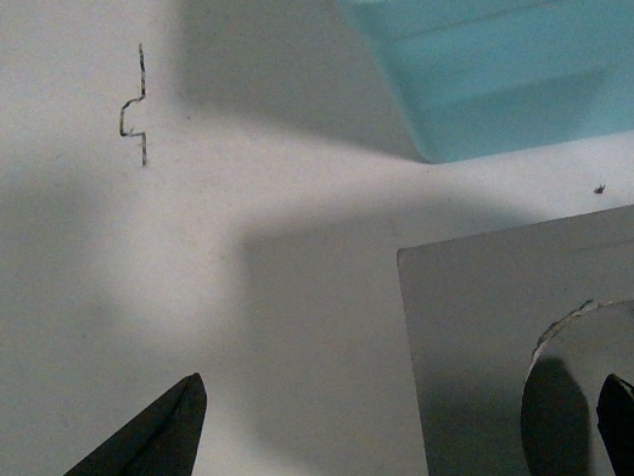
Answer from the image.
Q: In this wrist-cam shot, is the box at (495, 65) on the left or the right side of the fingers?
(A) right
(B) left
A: A
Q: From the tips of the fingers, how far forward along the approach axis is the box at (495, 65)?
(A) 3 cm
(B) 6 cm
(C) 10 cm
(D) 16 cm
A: B
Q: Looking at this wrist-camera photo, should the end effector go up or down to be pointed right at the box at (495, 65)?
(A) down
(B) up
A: B
